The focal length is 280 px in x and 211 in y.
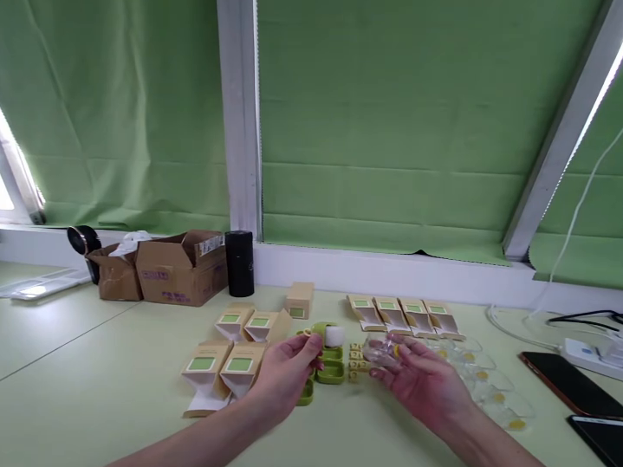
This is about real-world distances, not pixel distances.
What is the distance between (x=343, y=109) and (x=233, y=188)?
38.1 cm

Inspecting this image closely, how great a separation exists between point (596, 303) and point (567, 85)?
69.6 centimetres

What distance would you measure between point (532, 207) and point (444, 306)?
41.4 centimetres

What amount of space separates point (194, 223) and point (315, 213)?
1.233 feet

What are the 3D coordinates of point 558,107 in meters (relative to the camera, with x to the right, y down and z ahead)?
(0.548, -0.368, 0.643)

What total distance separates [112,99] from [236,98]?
1.143 feet

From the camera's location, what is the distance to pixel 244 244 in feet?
2.242

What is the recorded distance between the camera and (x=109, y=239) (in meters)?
0.842

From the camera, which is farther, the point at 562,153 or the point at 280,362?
the point at 562,153

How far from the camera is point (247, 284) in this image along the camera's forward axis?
71.2cm

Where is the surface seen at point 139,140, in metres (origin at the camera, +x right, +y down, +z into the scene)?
(-0.468, -0.332, 0.801)

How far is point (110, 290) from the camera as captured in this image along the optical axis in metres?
0.672

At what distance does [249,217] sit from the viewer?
2.665ft

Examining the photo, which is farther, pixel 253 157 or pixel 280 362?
pixel 253 157

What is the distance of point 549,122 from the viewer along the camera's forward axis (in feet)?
2.180

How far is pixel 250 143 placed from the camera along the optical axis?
744mm

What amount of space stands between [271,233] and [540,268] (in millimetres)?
736

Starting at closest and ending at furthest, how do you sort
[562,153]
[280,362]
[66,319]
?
[280,362]
[66,319]
[562,153]

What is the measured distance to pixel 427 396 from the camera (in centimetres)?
29.6

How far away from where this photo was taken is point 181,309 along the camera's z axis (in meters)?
0.642

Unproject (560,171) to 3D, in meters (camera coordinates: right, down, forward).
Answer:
(0.586, -0.192, 0.666)

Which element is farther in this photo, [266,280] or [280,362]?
[266,280]

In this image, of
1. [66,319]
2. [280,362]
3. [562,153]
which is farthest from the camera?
[562,153]
